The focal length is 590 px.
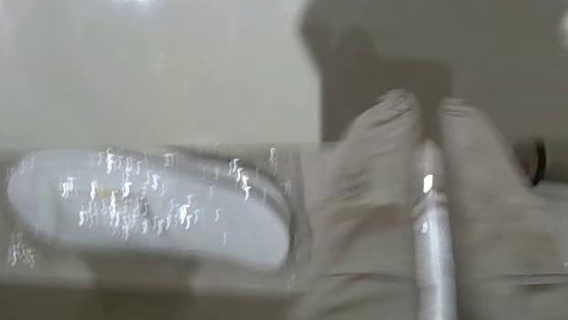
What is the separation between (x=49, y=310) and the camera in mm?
650

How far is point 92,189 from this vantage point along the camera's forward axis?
54.4 centimetres

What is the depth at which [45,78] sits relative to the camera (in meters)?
0.28

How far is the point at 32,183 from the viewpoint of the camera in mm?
567

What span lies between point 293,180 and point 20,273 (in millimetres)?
389

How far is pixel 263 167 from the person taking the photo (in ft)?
1.60

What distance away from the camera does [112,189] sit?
0.54m

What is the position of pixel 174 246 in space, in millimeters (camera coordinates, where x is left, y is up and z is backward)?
(95, -77, -542)

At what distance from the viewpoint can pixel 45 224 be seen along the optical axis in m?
0.58

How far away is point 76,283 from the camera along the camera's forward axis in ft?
2.25

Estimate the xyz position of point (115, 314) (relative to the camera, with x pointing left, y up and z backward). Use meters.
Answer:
(0.167, -0.156, -0.621)

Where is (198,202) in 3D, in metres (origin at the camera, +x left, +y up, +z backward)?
(0.069, -0.036, -0.508)

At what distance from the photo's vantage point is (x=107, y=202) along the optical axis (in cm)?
54.3
